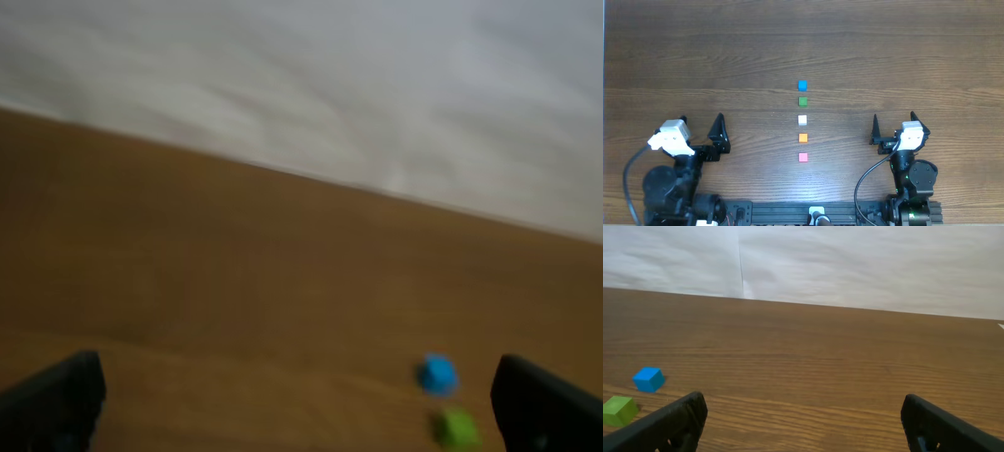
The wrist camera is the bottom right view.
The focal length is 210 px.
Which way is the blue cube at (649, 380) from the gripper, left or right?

Relative to the end effector, the blue cube at (649, 380) falls on the left.

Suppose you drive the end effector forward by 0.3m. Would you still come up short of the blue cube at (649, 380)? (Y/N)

N

